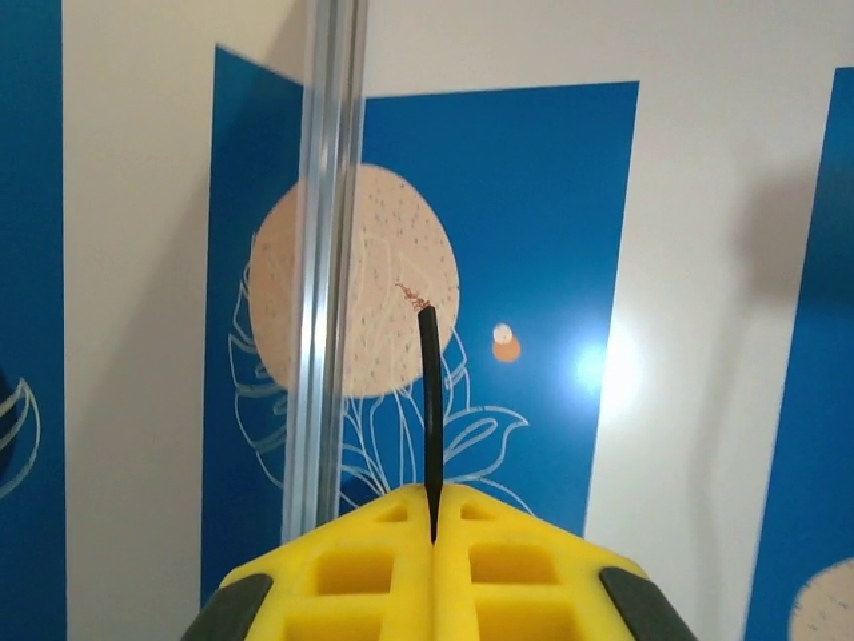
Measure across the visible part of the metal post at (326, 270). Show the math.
Actual size ≈ 4.5 cm
Opposite edges: (300, 269), (346, 272)
Apparent size = sqrt((346 - 300)^2 + (272 - 269)^2) = 46 px
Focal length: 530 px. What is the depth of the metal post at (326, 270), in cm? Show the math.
Depth = focal length * actual size / apparent size = 530 * 4.5 / 46 = 51.8 cm
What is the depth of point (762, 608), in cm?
38.7
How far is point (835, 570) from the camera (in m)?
0.37
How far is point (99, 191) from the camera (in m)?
0.33
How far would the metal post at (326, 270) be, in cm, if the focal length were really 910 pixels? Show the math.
Depth = focal length * actual size / apparent size = 910 * 4.5 / 46 = 89.0 cm
